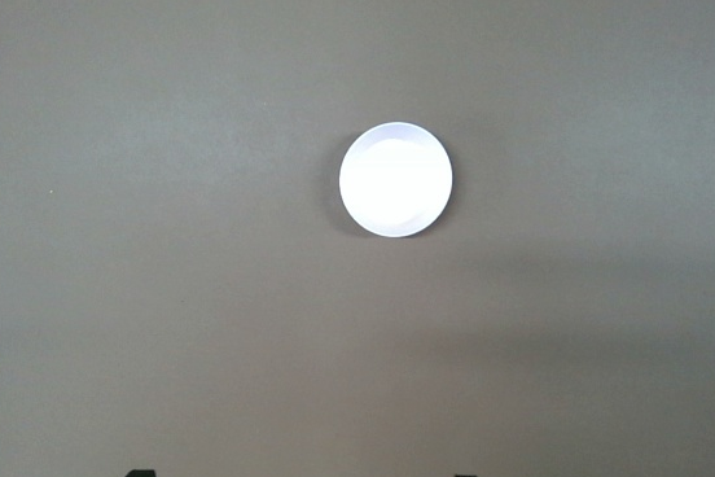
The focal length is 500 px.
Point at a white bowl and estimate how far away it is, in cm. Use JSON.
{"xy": [394, 179], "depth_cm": 56.5}
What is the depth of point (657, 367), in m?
0.60
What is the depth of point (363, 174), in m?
0.56
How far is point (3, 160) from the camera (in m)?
0.60
